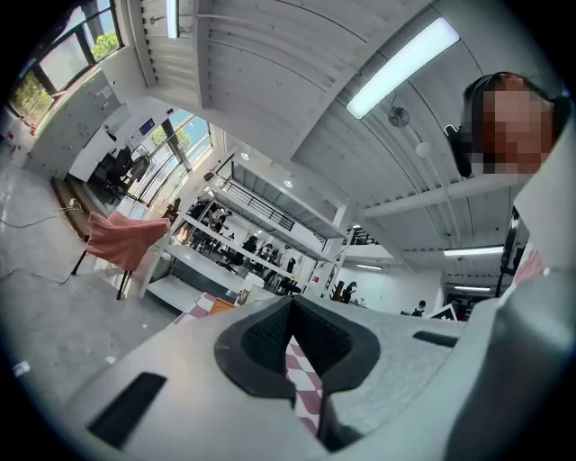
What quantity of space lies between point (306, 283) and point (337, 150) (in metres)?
1.997

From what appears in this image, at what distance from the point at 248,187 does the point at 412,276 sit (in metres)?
5.592

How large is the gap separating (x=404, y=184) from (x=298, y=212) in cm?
176.2

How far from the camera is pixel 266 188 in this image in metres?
1.773

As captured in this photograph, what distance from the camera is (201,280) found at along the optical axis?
1704mm

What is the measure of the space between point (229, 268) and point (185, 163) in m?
5.412

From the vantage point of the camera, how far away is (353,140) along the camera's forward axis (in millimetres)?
1588

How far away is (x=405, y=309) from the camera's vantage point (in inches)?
128.10

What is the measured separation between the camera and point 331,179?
8.286 feet

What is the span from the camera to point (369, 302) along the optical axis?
175.35 inches

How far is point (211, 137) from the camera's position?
5.680 meters

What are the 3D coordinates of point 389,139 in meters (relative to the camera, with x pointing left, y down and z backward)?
(-1.259, -1.134, -1.294)

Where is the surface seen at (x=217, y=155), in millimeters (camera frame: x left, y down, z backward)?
(3943, -4078, -6467)

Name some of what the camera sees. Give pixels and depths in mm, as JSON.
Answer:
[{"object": "box", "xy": [221, 305], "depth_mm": 409}]

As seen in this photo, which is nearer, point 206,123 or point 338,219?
point 338,219

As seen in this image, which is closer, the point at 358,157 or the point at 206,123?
the point at 358,157

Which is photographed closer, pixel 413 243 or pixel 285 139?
pixel 285 139

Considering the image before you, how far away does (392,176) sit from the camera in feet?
5.698
